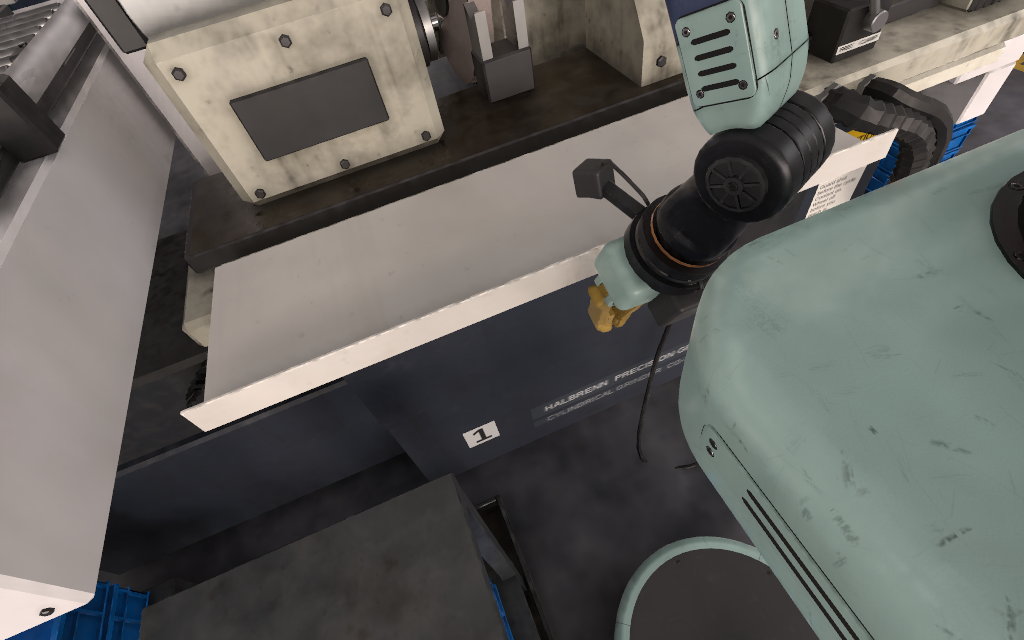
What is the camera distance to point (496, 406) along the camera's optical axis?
107.7 cm

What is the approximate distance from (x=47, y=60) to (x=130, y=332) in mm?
342

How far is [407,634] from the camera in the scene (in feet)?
1.689

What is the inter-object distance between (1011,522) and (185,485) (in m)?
1.406

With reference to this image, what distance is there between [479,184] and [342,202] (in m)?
0.195

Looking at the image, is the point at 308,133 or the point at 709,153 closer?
the point at 709,153

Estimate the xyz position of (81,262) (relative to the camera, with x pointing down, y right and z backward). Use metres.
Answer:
(-0.059, -0.439, -0.484)

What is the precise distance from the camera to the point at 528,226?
0.537 meters

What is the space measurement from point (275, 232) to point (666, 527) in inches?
44.06

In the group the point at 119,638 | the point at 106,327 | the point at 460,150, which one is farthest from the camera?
the point at 119,638

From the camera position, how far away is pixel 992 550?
120 millimetres

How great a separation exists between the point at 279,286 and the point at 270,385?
0.162m

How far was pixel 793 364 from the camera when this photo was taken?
160mm

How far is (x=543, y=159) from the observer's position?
622 millimetres

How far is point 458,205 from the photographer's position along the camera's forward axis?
0.586m

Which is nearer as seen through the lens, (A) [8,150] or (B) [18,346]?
(B) [18,346]

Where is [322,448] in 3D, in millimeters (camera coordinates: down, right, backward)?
(335, -493, -1236)

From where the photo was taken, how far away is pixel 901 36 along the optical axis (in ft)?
2.467

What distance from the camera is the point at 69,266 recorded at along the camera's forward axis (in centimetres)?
46.5

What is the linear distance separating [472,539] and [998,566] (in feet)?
1.705

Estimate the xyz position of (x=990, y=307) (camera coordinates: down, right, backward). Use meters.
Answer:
(-0.004, 0.163, -0.162)

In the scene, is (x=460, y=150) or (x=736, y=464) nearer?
(x=736, y=464)

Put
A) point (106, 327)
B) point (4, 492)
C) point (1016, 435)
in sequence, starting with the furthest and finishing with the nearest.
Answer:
point (106, 327) → point (4, 492) → point (1016, 435)
